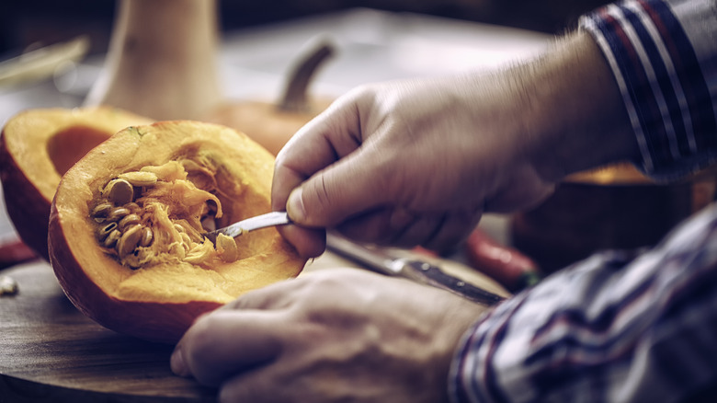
(1) Test: the pumpkin half seen at (165, 227) width greater than 80 mm? True or false?
Solution: true
(2) distance camera the pumpkin half seen at (165, 227)
Solution: around 542 mm
(3) Depth reading at the red chili pepper seen at (501, 262)?
Solution: around 746 mm
(4) So how far away from us is the knife in this picture?
Solution: around 634 mm
